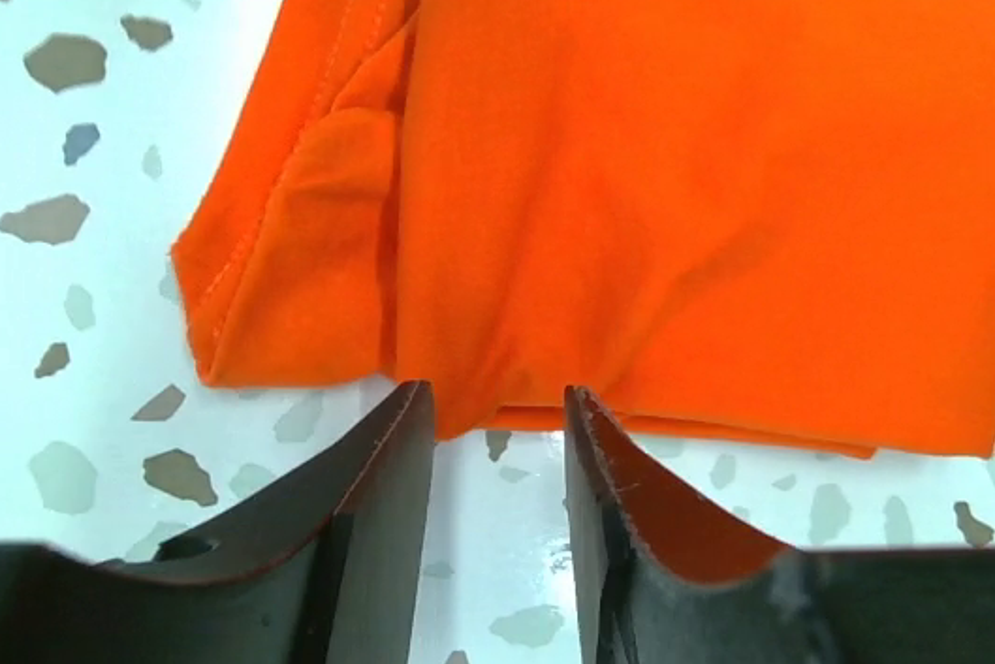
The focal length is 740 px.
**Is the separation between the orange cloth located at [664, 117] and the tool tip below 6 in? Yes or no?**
yes

